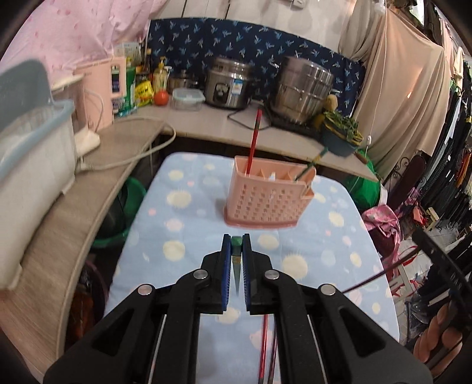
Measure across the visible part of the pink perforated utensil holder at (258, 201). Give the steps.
Actual size ≈ 15.8 cm
Opposite edges: (266, 228), (274, 160)
Size in the image = √((274 − 266)² + (228 − 160)²) = 68 px
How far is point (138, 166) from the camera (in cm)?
66.2
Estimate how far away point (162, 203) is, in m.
0.412
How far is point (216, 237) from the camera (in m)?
0.379
